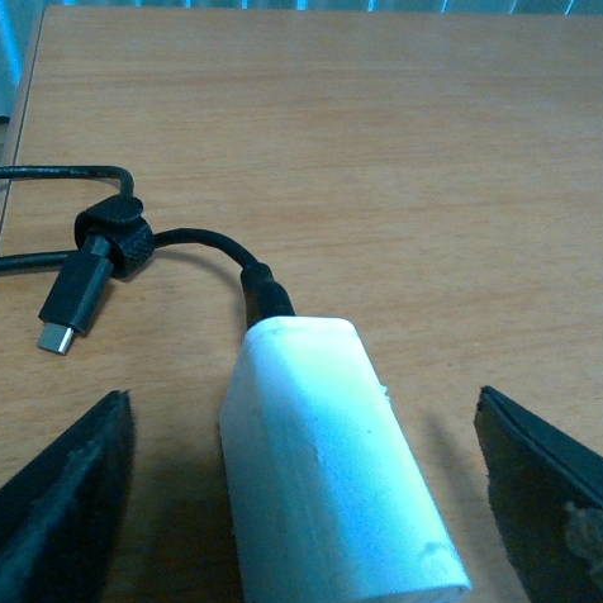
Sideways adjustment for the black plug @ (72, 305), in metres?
left: 0.054 m

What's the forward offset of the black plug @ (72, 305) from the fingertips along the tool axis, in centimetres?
about 3.3 cm

